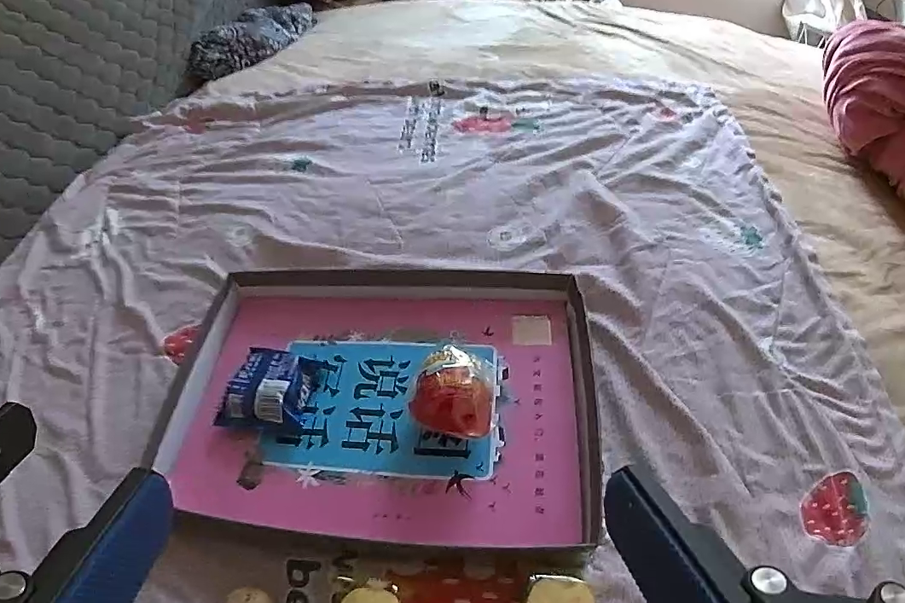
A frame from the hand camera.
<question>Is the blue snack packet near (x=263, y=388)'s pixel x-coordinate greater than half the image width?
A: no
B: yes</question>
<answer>A: no</answer>
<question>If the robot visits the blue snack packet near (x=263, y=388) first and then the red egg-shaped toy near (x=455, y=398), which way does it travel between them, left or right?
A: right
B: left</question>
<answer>A: right</answer>
